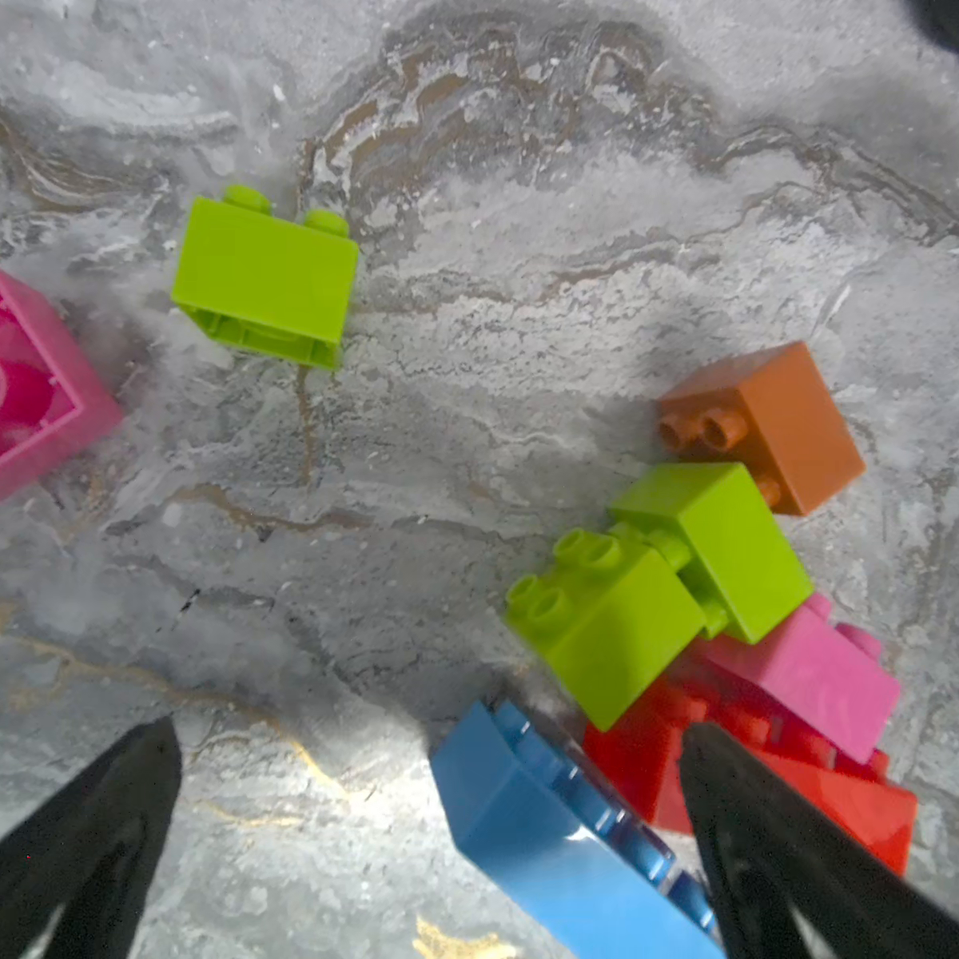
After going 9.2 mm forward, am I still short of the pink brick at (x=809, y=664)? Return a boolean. True
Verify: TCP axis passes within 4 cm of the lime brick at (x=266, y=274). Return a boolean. False
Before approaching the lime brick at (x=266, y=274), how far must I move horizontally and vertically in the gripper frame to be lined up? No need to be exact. It's 3 cm left and 7 cm up.
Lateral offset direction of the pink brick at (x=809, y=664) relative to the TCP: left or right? Right for the pink brick at (x=809, y=664).
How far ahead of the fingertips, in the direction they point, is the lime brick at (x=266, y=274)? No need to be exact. The lime brick at (x=266, y=274) is 4 cm ahead.
